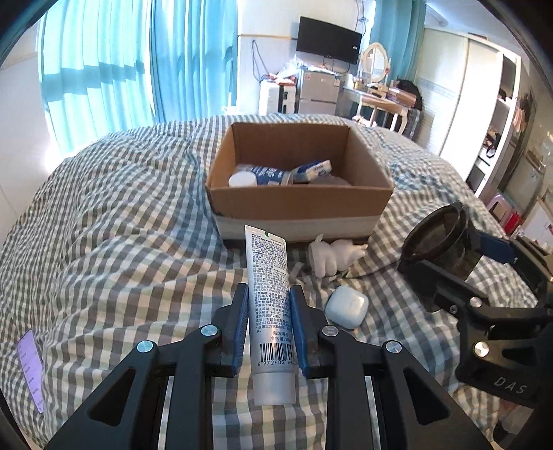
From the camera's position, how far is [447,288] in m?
0.084

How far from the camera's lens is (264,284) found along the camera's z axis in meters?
0.116

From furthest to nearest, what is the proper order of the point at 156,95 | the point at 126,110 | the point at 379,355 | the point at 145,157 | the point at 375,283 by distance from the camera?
the point at 156,95 → the point at 126,110 → the point at 145,157 → the point at 375,283 → the point at 379,355

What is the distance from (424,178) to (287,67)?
1.900m

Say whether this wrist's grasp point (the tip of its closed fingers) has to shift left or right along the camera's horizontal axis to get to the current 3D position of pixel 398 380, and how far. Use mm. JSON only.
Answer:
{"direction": "right", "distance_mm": 42}

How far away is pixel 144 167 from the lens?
1.176ft

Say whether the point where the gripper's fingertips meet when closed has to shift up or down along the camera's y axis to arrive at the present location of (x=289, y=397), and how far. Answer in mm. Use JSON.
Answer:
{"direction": "down", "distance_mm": 40}

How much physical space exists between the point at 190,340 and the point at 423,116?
3143 mm

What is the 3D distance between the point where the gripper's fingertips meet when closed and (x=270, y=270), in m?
0.017

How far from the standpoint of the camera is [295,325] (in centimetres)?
9.4

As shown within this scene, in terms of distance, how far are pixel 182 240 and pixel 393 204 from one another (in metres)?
0.347

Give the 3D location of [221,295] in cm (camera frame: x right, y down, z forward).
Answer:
(-4.4, 5.4, 18.9)

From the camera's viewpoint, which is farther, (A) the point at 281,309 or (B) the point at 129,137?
(B) the point at 129,137

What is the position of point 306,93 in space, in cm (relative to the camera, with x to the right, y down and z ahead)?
(35.0, -133.3, 162.8)

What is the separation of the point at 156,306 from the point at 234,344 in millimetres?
116

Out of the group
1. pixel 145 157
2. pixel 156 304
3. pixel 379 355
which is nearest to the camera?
pixel 379 355

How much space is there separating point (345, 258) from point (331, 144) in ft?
0.736

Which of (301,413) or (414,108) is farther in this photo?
(414,108)

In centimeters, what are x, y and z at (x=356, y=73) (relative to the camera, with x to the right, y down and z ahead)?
(100.6, -187.4, 174.3)

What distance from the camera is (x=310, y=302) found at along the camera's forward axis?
245mm

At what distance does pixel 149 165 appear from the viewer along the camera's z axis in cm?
37.2

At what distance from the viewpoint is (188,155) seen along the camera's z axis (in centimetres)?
43.0

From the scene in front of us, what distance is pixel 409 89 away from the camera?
5.590 feet

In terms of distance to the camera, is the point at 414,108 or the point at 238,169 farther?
the point at 414,108

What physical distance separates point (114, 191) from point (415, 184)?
552 millimetres

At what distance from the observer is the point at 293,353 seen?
95 mm

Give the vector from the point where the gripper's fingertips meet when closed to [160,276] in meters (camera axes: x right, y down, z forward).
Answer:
(-0.102, 0.002, 0.051)
